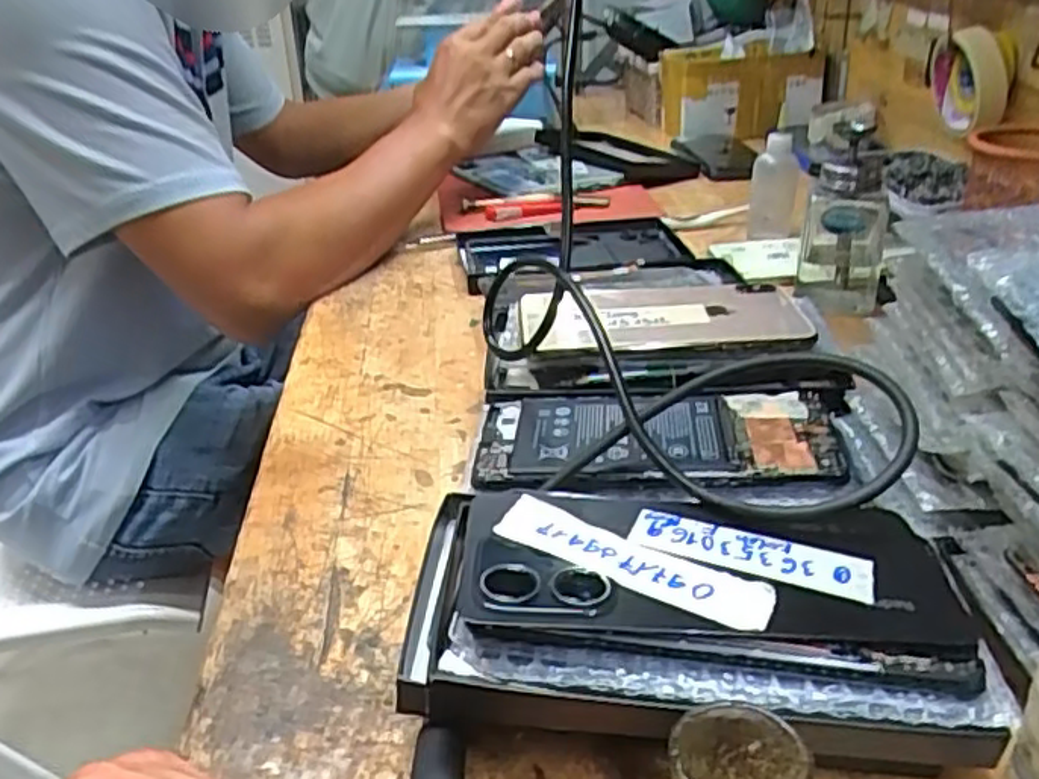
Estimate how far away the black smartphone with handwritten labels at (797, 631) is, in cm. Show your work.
Edge pixels: (469, 539), (966, 609)
Actual size across the view ≈ 16.8 cm
Size in the image = sqrt((966 - 469)^2 + (609 - 539)^2) = 502 px
Focal length ≈ 870 px
Depth = focal length * actual size / size in the image = 870 * 16.8 / 502 = 29.1 cm
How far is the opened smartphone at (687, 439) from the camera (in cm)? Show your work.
Edge pixels: (476, 446), (840, 439)
Actual size across the view ≈ 16.9 cm
Size in the image = sqrt((840 - 476)^2 + (446 - 439)^2) = 364 px
Depth = focal length * actual size / size in the image = 870 * 16.9 / 364 = 40.4 cm
